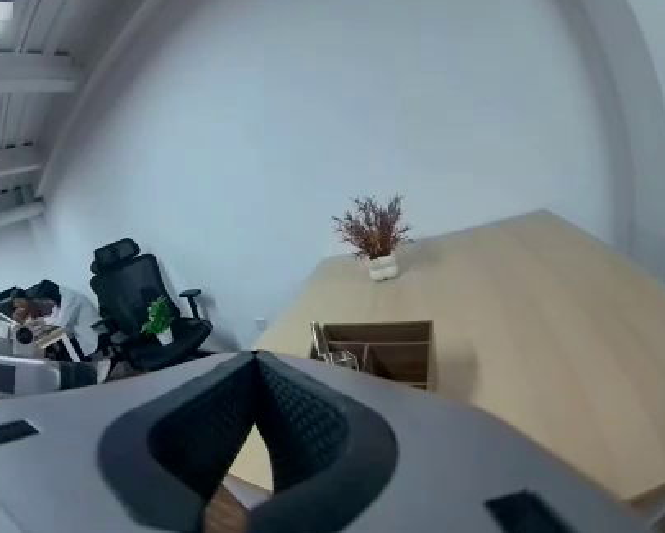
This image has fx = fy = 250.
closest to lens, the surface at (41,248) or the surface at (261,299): surface at (261,299)
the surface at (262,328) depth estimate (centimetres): 154.0
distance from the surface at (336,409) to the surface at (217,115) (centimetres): 134.5
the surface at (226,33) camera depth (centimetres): 79.4
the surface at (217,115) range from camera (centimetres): 100.2
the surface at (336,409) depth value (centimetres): 7.7
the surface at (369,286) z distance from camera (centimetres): 80.8
